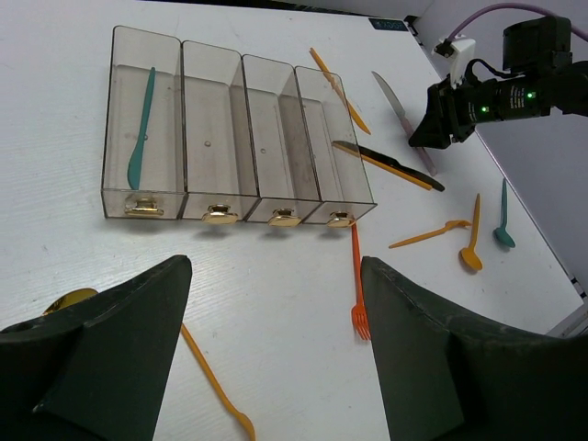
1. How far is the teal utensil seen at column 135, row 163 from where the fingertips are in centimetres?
approx. 33.7 cm
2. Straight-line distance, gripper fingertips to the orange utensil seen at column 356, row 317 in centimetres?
approx. 33.5 cm
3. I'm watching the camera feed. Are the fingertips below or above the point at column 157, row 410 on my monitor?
above
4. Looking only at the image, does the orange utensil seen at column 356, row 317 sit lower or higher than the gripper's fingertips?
lower
